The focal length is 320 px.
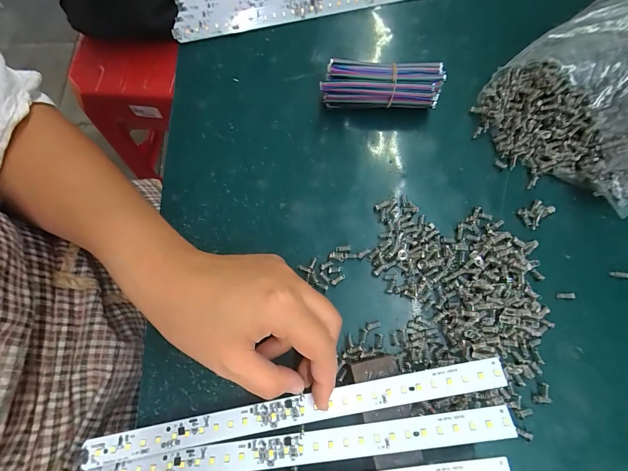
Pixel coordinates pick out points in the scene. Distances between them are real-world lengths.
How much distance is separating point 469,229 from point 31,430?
1.157 feet

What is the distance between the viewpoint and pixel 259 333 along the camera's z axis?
184mm

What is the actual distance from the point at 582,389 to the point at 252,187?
0.984 feet

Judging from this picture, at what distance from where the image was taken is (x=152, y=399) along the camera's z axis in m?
0.237

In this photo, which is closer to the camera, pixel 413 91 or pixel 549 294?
pixel 549 294

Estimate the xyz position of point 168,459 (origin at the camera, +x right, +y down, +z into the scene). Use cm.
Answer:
(-9.9, 15.2, 21.8)

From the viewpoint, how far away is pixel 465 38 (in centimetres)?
33.7

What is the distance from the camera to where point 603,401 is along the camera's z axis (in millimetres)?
235

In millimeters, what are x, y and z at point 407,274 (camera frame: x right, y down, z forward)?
(75, 31, 258)

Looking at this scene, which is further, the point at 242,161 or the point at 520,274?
the point at 242,161

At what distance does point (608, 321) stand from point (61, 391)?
1.372 ft

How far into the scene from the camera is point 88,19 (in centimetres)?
69.6

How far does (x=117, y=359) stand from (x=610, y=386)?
37.9cm

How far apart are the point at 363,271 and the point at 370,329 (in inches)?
1.80

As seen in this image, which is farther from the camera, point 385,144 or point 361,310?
point 385,144

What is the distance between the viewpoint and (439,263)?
0.846 ft

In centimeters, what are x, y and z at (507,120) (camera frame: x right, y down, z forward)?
(17.6, -10.5, 29.3)

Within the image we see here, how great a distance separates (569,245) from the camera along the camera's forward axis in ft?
0.883

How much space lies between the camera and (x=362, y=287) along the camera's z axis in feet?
0.857

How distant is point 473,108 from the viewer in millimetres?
303

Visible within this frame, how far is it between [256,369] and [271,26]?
1.096 ft
